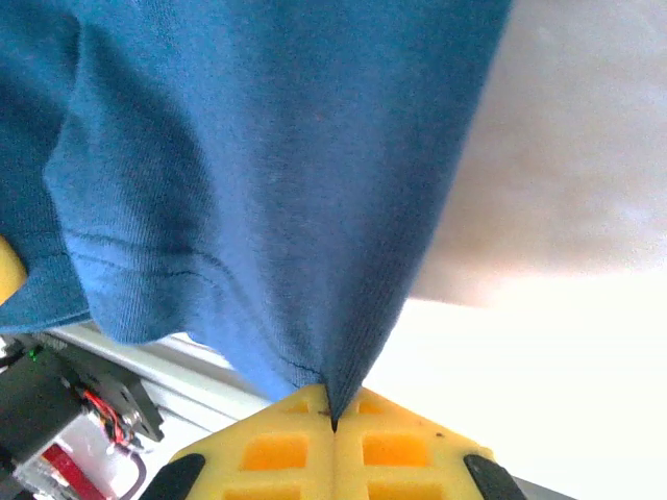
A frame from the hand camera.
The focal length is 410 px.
Input: Report the depth value at the point at (286, 146). Roughly is fine.
Output: roughly 9 cm
Input: Which of the point at (223, 27) and the point at (504, 321) is at the front, depth-wise?
Output: the point at (223, 27)
Input: What's the straight distance from the point at (148, 133) over to the point at (466, 19)? Roughly is fine.
Output: roughly 8 cm
Input: Depth check: which is nearer the camera, the point at (148, 133) or the point at (466, 19)?
Output: the point at (466, 19)
Input: The point at (399, 176) is how far from the camera? Roughly is fine.
Output: roughly 9 cm
Input: Calculate the distance from the point at (483, 260) to the point at (399, 176). Roughly is fine.
Output: roughly 3 cm
